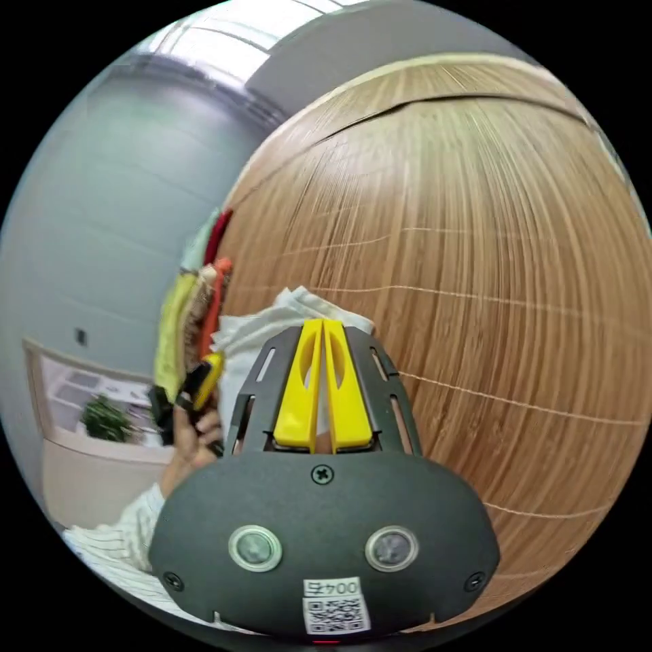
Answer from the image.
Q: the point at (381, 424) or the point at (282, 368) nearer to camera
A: The point at (381, 424)
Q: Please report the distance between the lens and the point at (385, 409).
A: About 0.067 m
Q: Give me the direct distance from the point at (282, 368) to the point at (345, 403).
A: About 0.032 m
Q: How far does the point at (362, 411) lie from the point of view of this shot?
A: About 0.067 m
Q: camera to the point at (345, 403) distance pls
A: About 0.070 m
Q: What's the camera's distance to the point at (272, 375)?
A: About 0.080 m
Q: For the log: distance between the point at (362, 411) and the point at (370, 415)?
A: About 0.003 m
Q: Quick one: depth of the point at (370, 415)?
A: About 0.066 m
